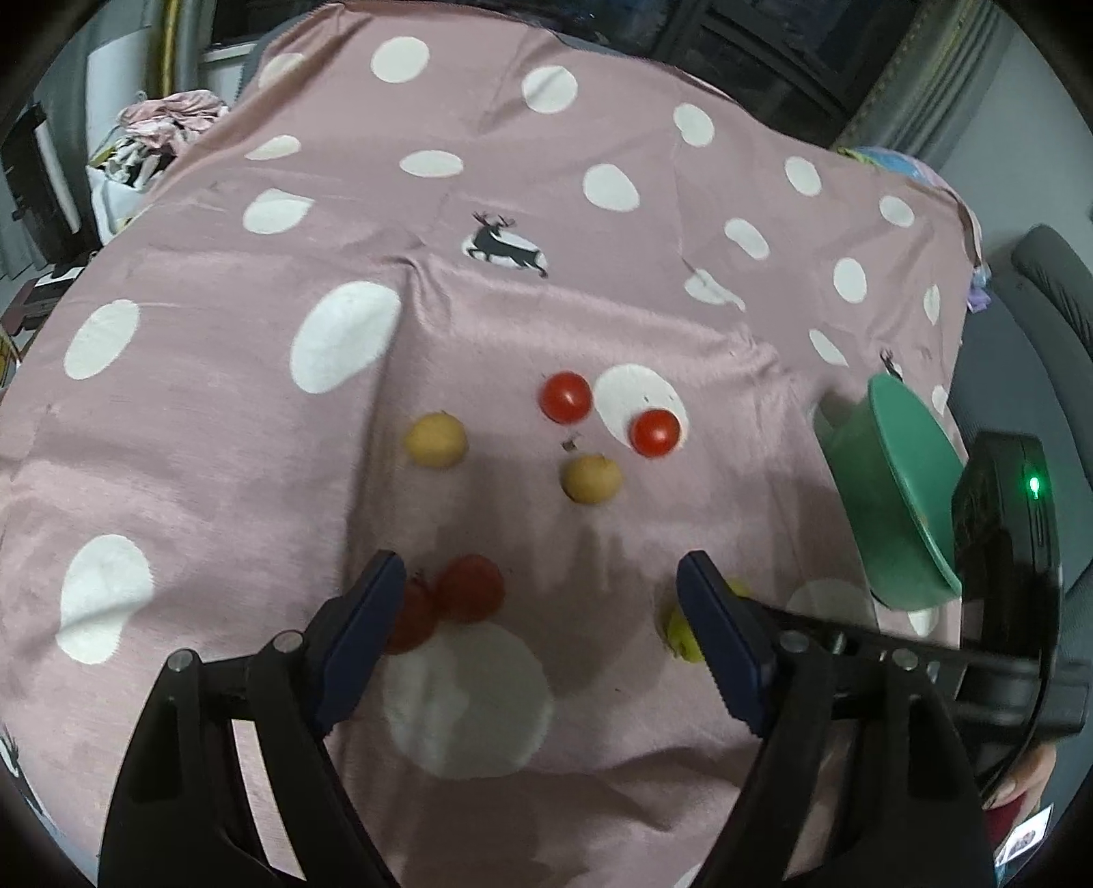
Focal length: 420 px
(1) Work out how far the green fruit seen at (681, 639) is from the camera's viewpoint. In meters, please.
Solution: 0.164 meters.
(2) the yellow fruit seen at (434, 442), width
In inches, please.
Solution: 1.0 inches.
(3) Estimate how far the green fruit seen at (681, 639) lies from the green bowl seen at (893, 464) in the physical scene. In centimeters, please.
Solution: 17.3 centimeters.
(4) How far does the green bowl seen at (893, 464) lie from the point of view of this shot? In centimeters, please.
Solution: 19.2 centimeters.
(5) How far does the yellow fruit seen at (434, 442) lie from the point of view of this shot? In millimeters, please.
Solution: 178 millimeters.
